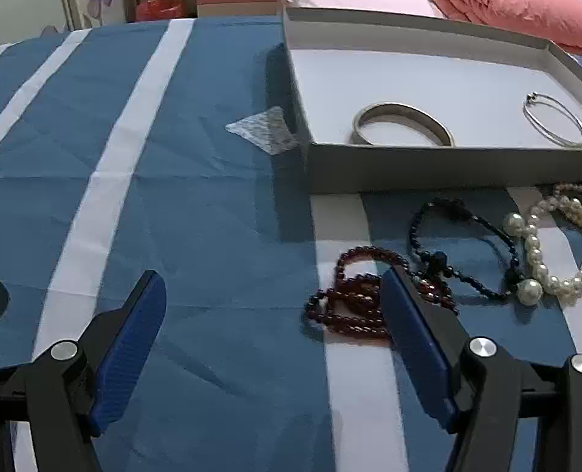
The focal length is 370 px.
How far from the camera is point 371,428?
13.2 centimetres

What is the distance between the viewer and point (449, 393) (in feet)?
0.23

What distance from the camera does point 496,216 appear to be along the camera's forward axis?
200 millimetres

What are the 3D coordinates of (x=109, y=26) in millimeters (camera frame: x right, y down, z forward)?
(-215, -240, 353)

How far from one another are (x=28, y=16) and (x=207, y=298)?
1317mm

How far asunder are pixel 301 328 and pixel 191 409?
2.26 inches

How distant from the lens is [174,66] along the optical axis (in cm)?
29.0

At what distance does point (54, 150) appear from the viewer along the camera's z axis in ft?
0.71

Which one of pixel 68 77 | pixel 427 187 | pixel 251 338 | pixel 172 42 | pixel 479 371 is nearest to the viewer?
pixel 479 371

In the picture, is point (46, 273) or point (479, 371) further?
point (46, 273)

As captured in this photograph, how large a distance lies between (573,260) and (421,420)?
13.8 cm

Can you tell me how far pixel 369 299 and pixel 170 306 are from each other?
0.09 metres

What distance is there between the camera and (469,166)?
19.2cm

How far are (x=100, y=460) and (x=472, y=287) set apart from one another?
0.601 ft

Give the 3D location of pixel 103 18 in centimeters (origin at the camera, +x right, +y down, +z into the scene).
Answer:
(-91.0, -102.3, 142.0)

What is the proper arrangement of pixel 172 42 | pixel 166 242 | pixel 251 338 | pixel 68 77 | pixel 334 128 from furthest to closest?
pixel 172 42 → pixel 68 77 → pixel 334 128 → pixel 166 242 → pixel 251 338

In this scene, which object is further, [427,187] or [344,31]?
[344,31]

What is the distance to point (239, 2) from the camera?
166.0cm

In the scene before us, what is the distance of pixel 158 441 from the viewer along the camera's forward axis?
12.3 cm

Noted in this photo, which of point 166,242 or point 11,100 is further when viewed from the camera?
point 11,100

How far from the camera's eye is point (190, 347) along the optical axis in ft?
0.49

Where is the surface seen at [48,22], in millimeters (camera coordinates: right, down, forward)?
(-896, -748, 993)

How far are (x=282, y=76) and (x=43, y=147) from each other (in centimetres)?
19.4
